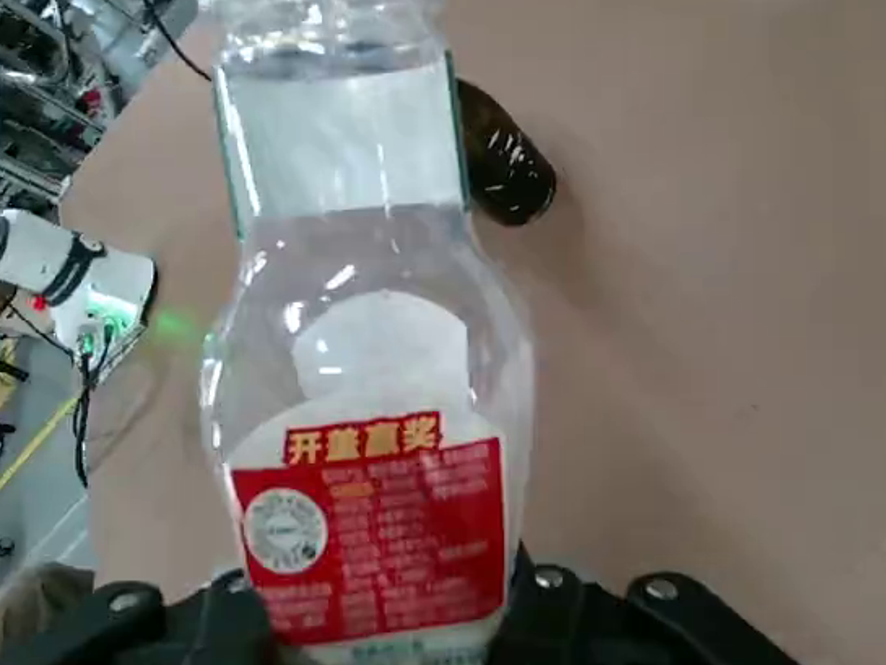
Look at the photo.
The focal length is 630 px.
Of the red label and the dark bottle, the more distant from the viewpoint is the dark bottle.
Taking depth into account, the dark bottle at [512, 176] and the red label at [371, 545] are 22 inches apart.
